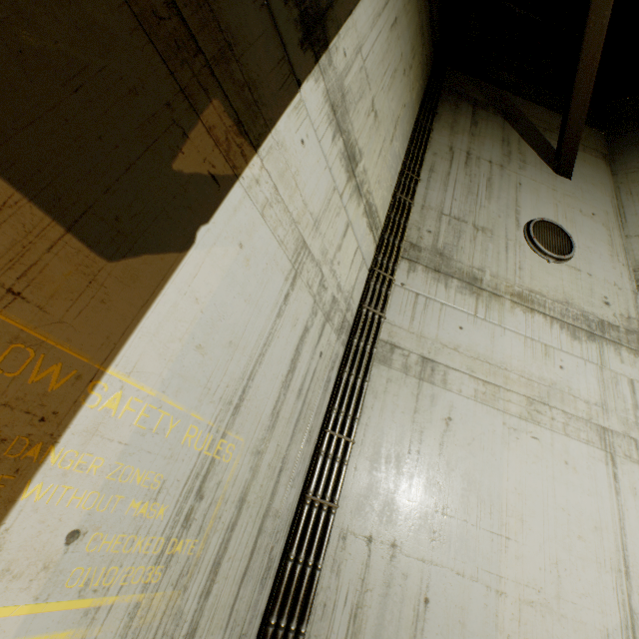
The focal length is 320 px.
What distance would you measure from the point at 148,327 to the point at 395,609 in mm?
2917

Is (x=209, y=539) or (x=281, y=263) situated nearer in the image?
(x=209, y=539)

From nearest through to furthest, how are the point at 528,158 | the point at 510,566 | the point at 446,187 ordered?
1. the point at 510,566
2. the point at 446,187
3. the point at 528,158

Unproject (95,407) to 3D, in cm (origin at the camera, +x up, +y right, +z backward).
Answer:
(-36, -90, -129)

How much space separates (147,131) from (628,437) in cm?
542

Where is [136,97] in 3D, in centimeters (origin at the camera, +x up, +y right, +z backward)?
(95, -79, -137)

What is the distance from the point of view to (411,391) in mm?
3432

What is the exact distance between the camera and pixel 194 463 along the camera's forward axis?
1742mm

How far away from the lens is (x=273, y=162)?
2209 mm

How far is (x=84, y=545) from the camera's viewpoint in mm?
1279

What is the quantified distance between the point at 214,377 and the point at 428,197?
14.4ft

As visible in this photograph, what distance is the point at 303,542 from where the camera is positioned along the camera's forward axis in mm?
2574

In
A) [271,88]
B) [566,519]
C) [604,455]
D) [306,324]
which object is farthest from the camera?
[604,455]

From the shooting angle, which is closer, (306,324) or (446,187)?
(306,324)

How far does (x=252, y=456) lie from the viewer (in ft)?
7.12

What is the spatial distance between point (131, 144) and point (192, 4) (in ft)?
2.84

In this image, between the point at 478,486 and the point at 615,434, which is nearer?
the point at 478,486

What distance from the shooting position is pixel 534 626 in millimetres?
2723

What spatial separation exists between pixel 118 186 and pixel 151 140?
0.29m

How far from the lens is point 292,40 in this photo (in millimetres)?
2332

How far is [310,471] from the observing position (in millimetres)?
2893

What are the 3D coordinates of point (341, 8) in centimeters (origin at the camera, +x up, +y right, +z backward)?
(291, 21, -299)

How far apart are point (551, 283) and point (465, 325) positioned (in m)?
1.77
